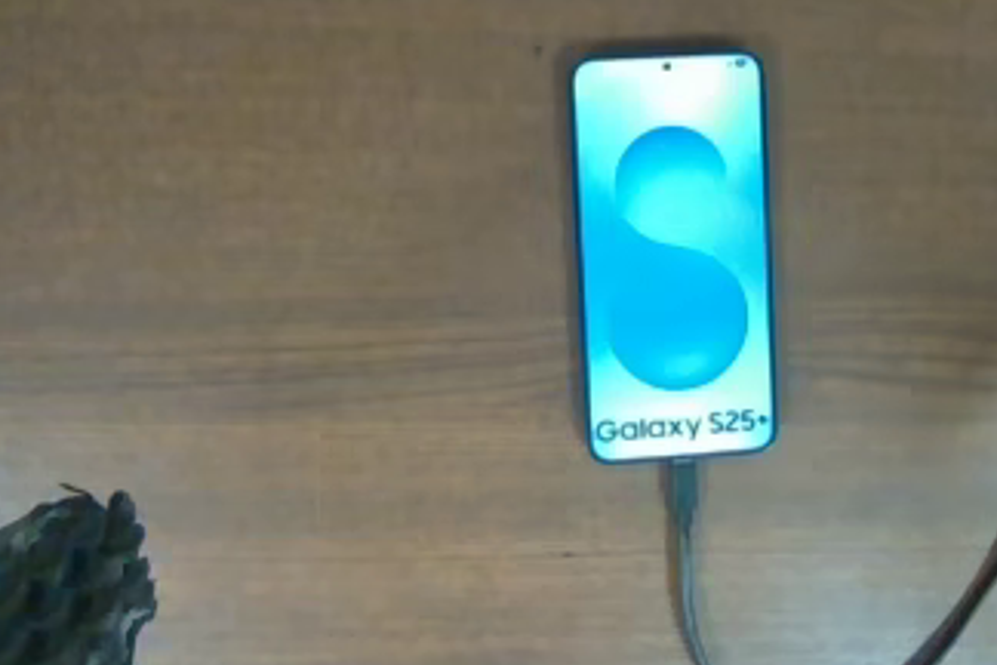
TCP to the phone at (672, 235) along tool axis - 0.27 m
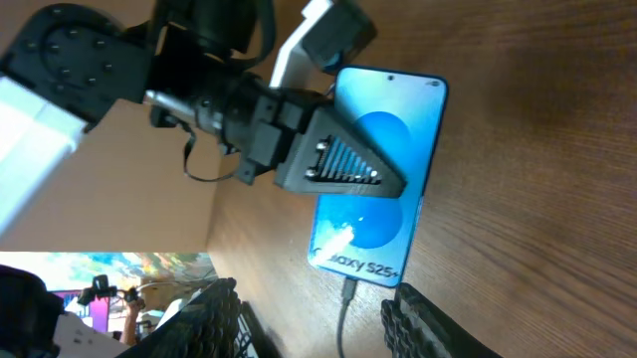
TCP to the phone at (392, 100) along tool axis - 0.15 m
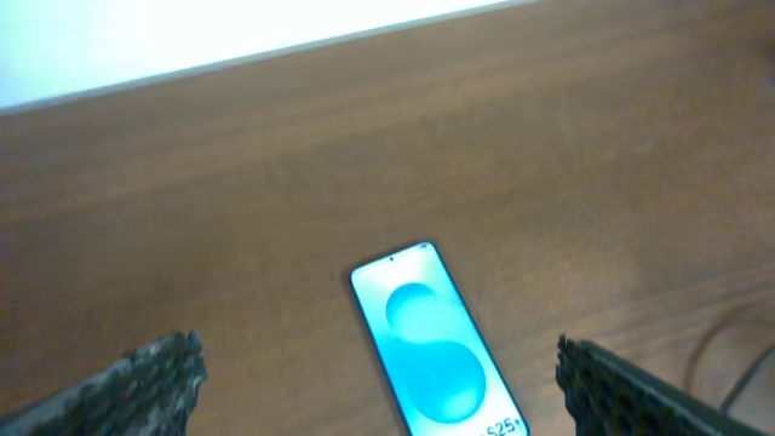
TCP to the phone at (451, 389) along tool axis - 0.12 m
